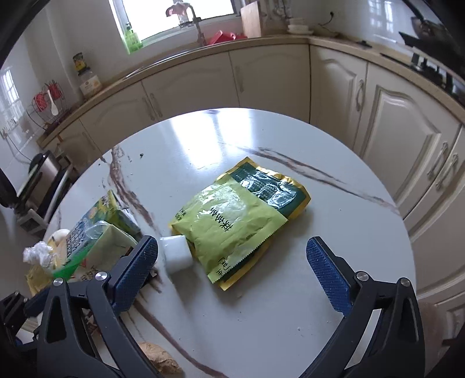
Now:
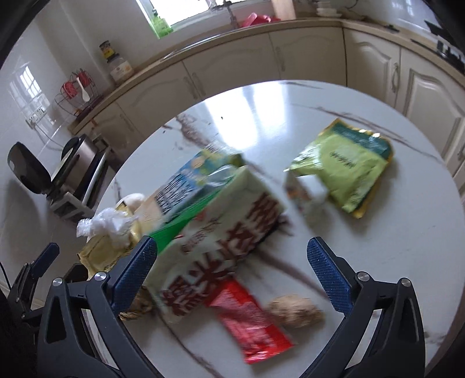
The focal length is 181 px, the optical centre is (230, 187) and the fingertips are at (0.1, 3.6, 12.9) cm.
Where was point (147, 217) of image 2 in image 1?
[60, 256]
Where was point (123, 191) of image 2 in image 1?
[62, 221]
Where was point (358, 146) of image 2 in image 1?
[252, 198]
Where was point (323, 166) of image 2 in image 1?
[194, 226]
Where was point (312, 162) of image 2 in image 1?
[188, 219]
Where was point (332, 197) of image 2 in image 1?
[200, 262]
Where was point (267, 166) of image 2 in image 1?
[157, 216]
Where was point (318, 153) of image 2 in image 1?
[199, 208]
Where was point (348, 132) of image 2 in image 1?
[251, 177]
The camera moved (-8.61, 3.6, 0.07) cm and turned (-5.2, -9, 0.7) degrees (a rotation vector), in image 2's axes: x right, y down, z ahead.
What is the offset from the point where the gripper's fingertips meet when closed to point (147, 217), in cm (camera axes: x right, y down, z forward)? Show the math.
Same point in image 1: (60, 256)
Lens distortion: too large to triangulate
Depth ≈ 14.6 cm
Right of the camera ≈ -7.3 cm
Down from the camera ≈ 2.6 cm
Offset = (right, down, depth) − fingertips = (-7.3, 2.6, 14.6) − (0.1, 3.6, 12.9) = (-7.4, -1.0, 1.7) cm
Between the fingers? no
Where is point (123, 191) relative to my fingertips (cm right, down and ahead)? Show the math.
Same point in image 1: (62, 221)
Lens distortion: too large to triangulate
Depth ≈ 25.7 cm
Right of the camera ≈ -17.4 cm
Down from the camera ≈ 0.5 cm
Offset = (right, down, depth) − fingertips = (-17.4, 0.5, 25.7) − (0.1, 3.6, 12.9) = (-17.5, -3.1, 12.8) cm
Between the fingers? no
